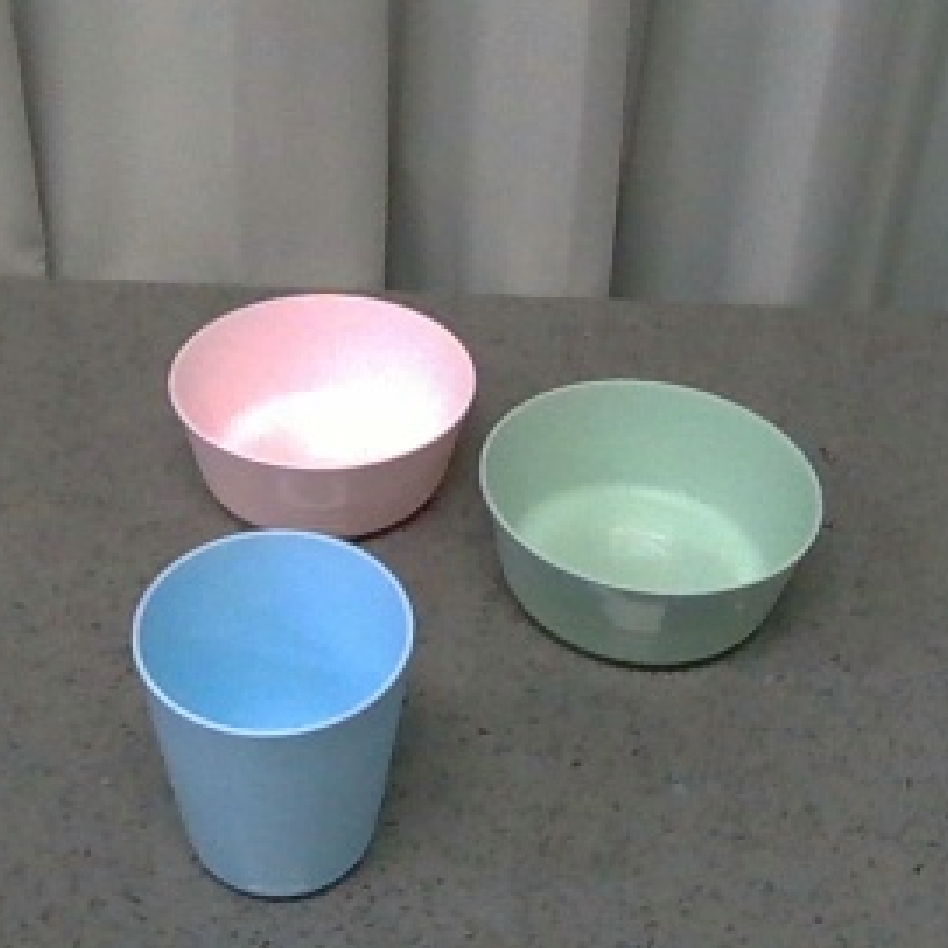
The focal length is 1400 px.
<question>From the camera, how far is the cup at (267, 631)?</question>
<answer>~42.6 cm</answer>
<question>The cup at (267, 631): how wide?</question>
<answer>~6.4 cm</answer>
<question>Let me know the length of the cup at (267, 631).</question>
<answer>~10.2 cm</answer>
